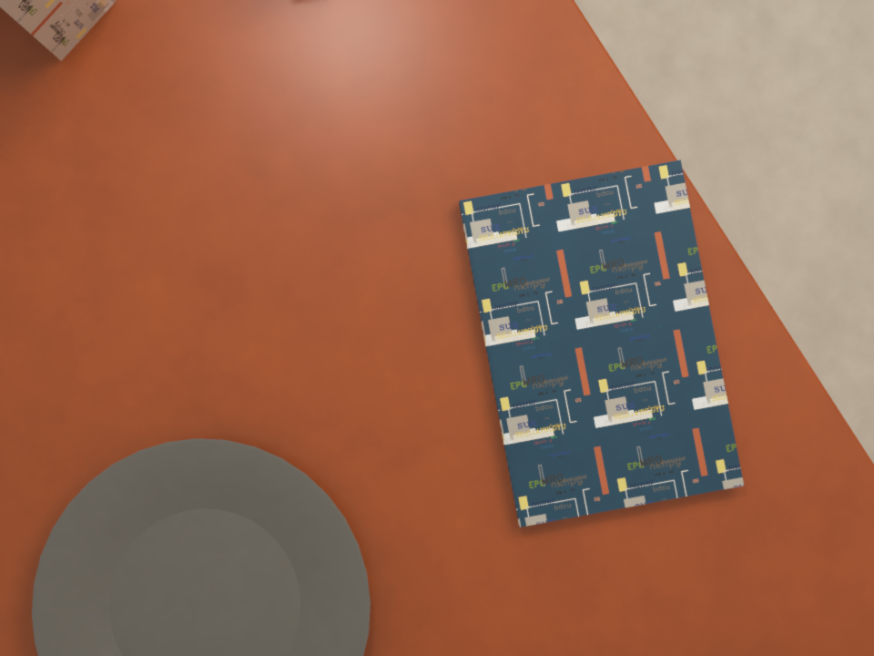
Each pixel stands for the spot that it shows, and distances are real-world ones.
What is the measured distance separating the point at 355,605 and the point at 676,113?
99.4cm

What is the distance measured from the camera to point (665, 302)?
1.00 meters

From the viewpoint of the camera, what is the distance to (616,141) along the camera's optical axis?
1021mm

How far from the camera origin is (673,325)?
100.3cm

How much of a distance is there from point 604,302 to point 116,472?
370mm

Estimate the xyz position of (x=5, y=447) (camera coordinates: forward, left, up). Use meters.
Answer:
(1.010, 0.314, -0.087)

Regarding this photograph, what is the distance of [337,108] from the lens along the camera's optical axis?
3.354 feet

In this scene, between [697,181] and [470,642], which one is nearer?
[470,642]

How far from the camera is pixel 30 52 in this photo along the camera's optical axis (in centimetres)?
102.5

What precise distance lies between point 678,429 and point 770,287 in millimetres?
821

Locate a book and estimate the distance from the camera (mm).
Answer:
(600, 343), 1002 mm

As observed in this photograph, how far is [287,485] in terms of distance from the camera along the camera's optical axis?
3.257ft

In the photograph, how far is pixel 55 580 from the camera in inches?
38.95

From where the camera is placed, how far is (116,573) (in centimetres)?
100.2

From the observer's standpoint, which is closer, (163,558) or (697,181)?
(163,558)

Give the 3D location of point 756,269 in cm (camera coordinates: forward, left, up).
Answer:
(177.1, -40.7, 7.5)

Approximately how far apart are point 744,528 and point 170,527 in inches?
16.35
